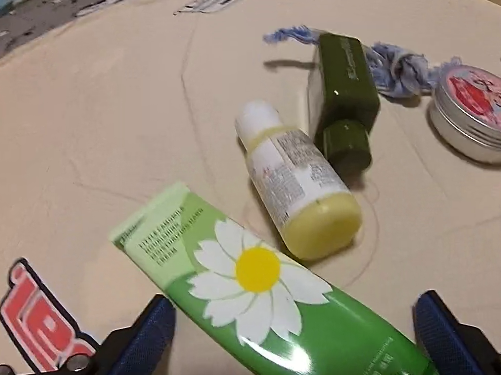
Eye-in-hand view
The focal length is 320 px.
Can I get the width of the small yellow plastic bottle located at (x=314, y=212)?
Answer:
0.029 meters
The pink cartoon lid located at (x=478, y=102) is how far from the camera?
Answer:
0.148 meters
Let me know the depth of the small yellow plastic bottle located at (x=314, y=212).
Answer:
0.109 meters
